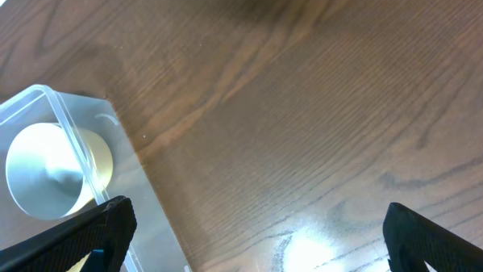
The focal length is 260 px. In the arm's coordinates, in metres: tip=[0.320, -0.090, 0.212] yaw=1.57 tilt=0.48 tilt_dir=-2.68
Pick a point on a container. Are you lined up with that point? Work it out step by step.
Container: at (40, 105)
Where the gripper would land: (298, 154)
Error right in the picture ≈ -0.293 m
Error up in the picture ≈ 0.056 m
Picture right, in the arm's axes = (cos(yaw), sin(yaw)) = (cos(1.57), sin(1.57)) = (0.001, 1.000)
Picture up, in the arm's axes = (-sin(yaw), cos(yaw)) = (-1.000, 0.001)
Move = error right × picture right + error up × picture up = -0.293 × (0.001, 1.000) + 0.056 × (-1.000, 0.001) = (-0.056, -0.293) m
Target = tip + move = (0.320, -0.090) + (-0.056, -0.293) = (0.264, -0.383) m
Distance to move = √((-0.056)² + (-0.293)²) = 0.298 m
Lined up (within 0.02 m)? 0.298 ≥ 0.02, so no
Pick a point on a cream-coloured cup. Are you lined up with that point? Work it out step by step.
Cream-coloured cup: at (49, 186)
Where the gripper would land: (298, 154)
Error right in the picture ≈ -0.335 m
Error up in the picture ≈ -0.052 m
Picture right, in the arm's axes = (cos(yaw), sin(yaw)) = (cos(1.57), sin(1.57)) = (0.001, 1.000)
Picture up, in the arm's axes = (-sin(yaw), cos(yaw)) = (-1.000, 0.001)
Move = error right × picture right + error up × picture up = -0.335 × (0.001, 1.000) + (-0.052) × (-1.000, 0.001) = (0.052, -0.335) m
Target = tip + move = (0.320, -0.090) + (0.052, -0.335) = (0.372, -0.425) m
Distance to move = √(0.052² + (-0.335)²) = 0.339 m
Lined up (within 0.02 m)? 0.339 ≥ 0.02, so no
